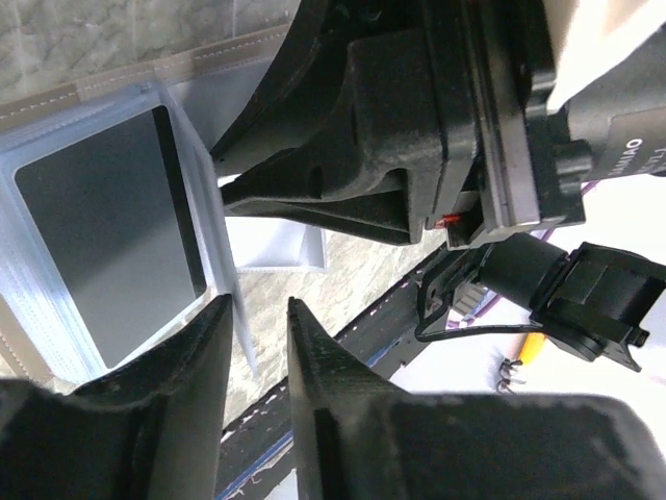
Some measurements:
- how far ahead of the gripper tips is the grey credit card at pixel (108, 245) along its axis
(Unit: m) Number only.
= 0.014
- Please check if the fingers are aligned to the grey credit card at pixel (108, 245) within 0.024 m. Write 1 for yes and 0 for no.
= 0
